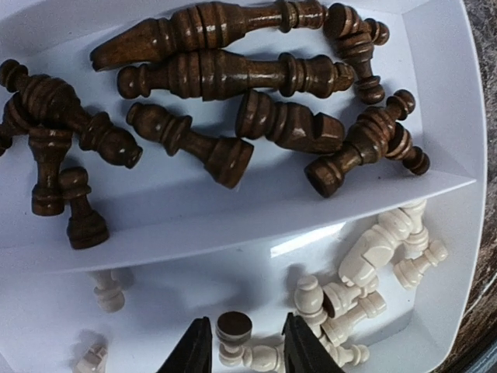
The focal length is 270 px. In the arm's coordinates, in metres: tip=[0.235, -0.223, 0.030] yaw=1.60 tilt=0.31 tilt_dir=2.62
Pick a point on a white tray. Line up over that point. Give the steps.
White tray: at (163, 207)
Where the gripper would land: (245, 320)
Error right in the picture ~ -0.028 m
Error up in the picture ~ 0.047 m
Picture right, in the arm's axes = (cos(yaw), sin(yaw)) = (cos(1.60), sin(1.60)) = (-0.029, 1.000)
Picture up, in the arm's axes = (-sin(yaw), cos(yaw)) = (-1.000, -0.029)
Move = error right * picture right + error up * picture up = -0.028 * (-0.029, 1.000) + 0.047 * (-1.000, -0.029) = (-0.046, -0.029) m
Target = tip + move = (0.235, -0.223) + (-0.046, -0.029) = (0.189, -0.252) m
Distance to move = sqrt((-0.046)**2 + (-0.029)**2) = 0.054 m
Already lined up (within 0.02 m)? 0.054 >= 0.02, so no
